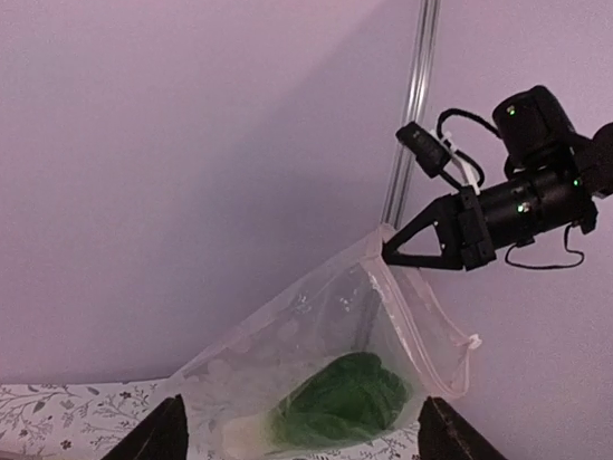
| the spot at pixel (382, 182) camera depth | 78.3 cm |
| the spot at pixel (218, 339) depth from viewpoint | 67.4 cm |
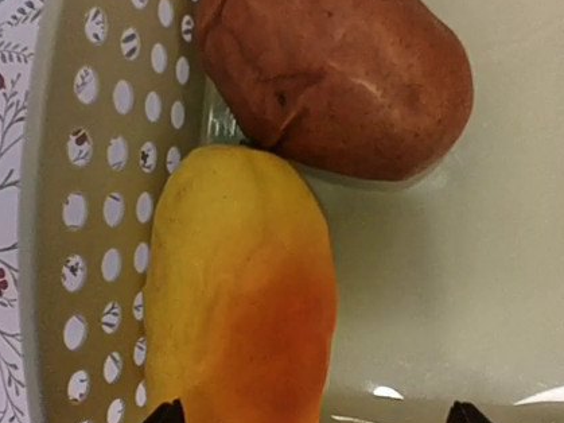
| the spot at pixel (490, 310) camera depth | 14.5 cm |
| the spot at pixel (252, 194) depth from viewpoint | 11.1 cm |
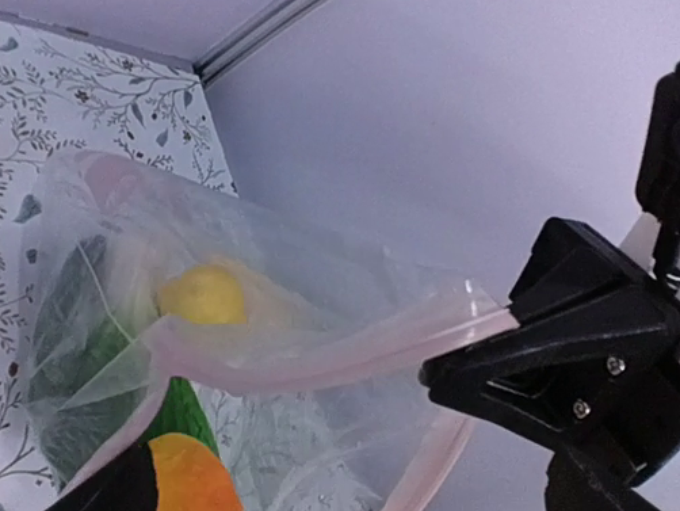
| the spot at pixel (612, 151) camera depth | 42.1 cm |
| the spot at pixel (443, 22) depth from viewpoint | 48.1 cm |
